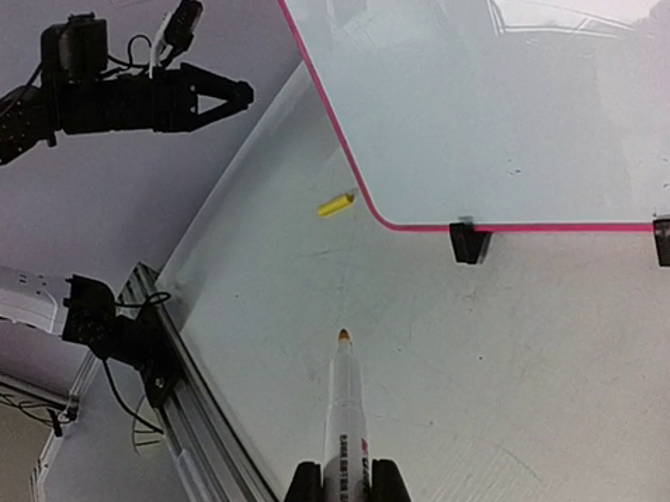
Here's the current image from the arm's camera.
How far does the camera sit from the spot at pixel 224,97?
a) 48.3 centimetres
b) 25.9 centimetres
a)
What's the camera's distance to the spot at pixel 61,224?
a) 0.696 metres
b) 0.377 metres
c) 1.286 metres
a)
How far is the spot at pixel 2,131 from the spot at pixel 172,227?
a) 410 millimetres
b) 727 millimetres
a)
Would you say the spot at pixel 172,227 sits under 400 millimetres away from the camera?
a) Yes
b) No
b)
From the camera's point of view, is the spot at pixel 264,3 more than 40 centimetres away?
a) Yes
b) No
a)
